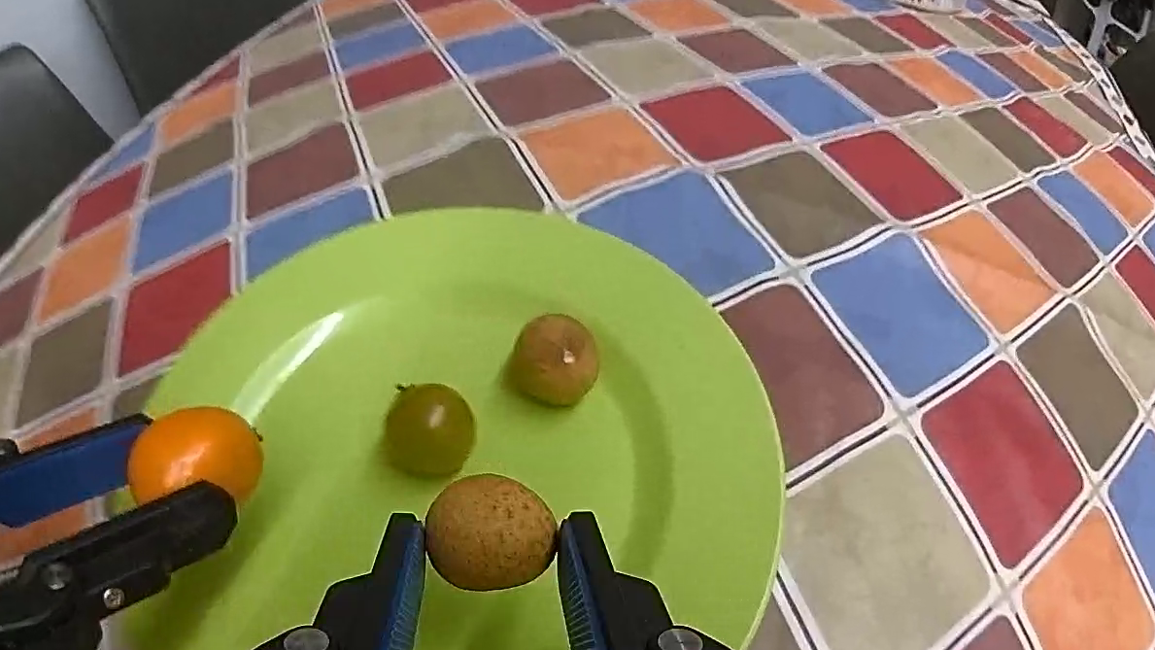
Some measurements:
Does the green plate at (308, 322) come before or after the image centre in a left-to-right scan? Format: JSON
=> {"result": "before"}
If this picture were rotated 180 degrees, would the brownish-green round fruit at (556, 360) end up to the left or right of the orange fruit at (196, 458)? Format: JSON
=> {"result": "left"}
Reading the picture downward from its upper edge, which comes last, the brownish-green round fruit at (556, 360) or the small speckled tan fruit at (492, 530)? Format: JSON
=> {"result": "the small speckled tan fruit"}
